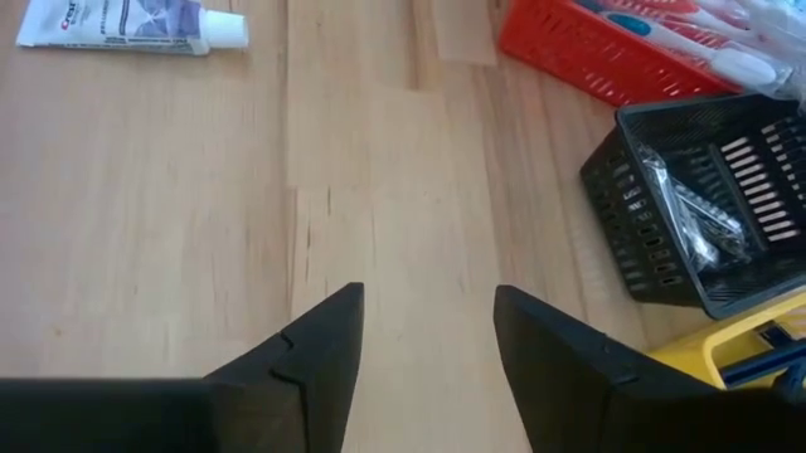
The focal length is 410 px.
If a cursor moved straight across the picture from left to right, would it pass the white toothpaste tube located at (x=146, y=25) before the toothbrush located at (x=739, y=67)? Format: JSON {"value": "yes"}
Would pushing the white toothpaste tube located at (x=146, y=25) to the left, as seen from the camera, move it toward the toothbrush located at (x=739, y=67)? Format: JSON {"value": "no"}
